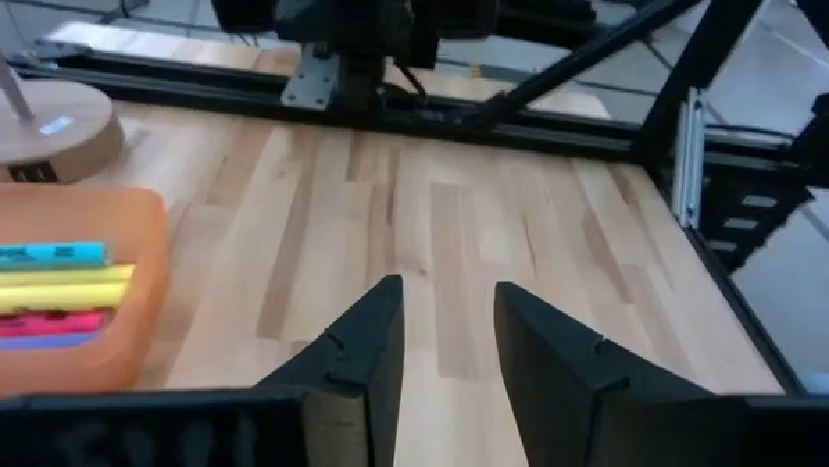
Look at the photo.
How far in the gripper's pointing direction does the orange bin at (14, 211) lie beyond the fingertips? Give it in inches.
Roughly 8.3 inches.

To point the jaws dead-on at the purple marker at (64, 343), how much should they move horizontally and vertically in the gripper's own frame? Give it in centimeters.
You'd move 20.2 centimeters left and 9.2 centimeters down.

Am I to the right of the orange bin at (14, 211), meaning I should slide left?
Yes.

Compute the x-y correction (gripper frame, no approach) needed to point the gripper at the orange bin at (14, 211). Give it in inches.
The gripper should go 11.9 inches left and 2.0 inches down.

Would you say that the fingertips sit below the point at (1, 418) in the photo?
No.

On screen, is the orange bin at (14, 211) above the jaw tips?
Yes.

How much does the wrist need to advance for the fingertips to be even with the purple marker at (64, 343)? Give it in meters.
I'd say 0.110 meters.

